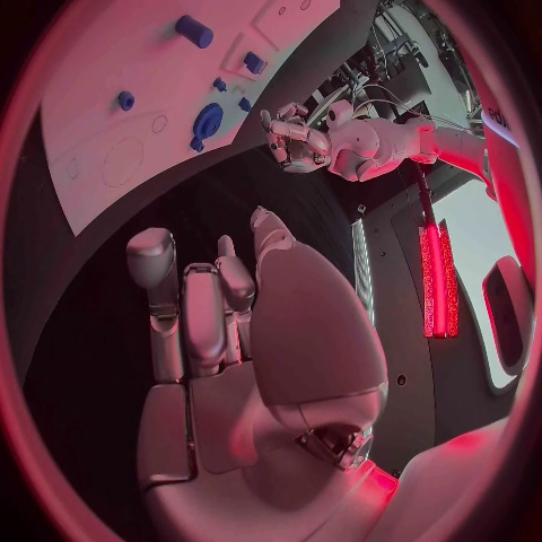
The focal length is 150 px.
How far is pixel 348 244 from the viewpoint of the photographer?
6.876ft

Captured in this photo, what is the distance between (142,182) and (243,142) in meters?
0.374

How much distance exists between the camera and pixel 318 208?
1.788 metres

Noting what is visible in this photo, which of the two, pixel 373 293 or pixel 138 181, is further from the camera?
pixel 373 293

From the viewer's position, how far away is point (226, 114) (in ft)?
0.790

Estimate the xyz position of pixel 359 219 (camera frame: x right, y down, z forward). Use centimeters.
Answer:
(164.0, -73.1, 234.8)

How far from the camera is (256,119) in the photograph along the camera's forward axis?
37.1cm

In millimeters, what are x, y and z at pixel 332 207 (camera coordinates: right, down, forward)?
(985, -772, 2093)

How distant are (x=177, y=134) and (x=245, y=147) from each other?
14.56 inches

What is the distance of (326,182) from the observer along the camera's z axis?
2.262m

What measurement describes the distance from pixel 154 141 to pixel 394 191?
3.110 metres

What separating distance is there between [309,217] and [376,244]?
1.108 metres

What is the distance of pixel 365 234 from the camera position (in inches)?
82.44

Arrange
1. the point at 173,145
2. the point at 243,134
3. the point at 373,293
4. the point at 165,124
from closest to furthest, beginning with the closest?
1. the point at 165,124
2. the point at 173,145
3. the point at 243,134
4. the point at 373,293

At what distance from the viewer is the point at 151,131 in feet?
0.432

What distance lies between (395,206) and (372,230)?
22.71 inches

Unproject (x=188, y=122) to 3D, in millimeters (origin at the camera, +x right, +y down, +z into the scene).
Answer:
(-126, -189, 178)

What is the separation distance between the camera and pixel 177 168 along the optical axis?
0.858 feet

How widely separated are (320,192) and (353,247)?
87.6 centimetres

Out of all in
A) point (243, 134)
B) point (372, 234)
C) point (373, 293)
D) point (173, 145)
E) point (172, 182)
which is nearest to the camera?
point (173, 145)

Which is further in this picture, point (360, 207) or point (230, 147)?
point (360, 207)

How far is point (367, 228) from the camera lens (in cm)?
212.0

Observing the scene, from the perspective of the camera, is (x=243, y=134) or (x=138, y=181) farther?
(x=243, y=134)
